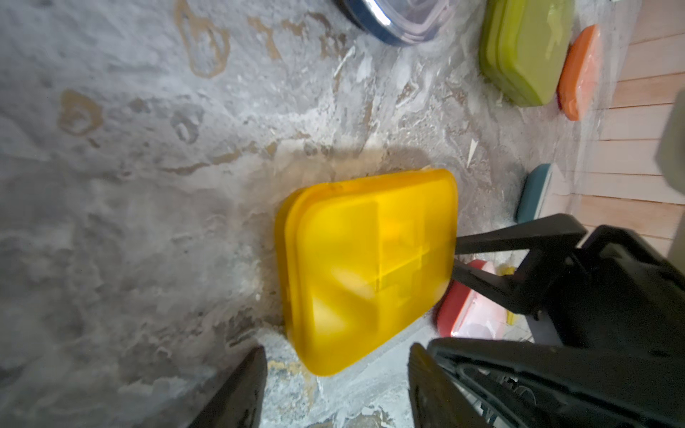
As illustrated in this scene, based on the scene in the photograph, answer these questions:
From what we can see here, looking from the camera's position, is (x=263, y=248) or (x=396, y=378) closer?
(x=263, y=248)

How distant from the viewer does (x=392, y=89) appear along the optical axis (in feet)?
0.361

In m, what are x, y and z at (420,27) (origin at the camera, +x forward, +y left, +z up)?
(0.087, -0.031, 0.065)

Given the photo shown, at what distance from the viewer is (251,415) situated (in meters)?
0.079

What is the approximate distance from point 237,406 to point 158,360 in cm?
2.9

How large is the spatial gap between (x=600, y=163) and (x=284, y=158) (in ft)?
2.585

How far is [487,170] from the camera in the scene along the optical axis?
0.190 metres

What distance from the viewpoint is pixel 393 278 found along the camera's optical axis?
102 mm

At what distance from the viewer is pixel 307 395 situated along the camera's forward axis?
11.8 centimetres

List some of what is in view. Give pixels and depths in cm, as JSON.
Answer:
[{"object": "yellow pillbox", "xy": [366, 266], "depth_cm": 9.1}, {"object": "blue-grey pillbox", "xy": [534, 193], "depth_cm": 24.0}]

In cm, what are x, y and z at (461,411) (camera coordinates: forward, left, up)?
(6.2, -3.2, -4.6)

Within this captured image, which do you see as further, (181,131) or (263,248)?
(263,248)

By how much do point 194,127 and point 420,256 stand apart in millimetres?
99

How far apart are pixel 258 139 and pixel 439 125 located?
0.108 m

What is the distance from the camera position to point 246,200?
0.263 feet

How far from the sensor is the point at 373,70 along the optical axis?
0.101 m

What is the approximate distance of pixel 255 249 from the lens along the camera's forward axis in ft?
0.282

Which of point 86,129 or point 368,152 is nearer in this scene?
point 86,129
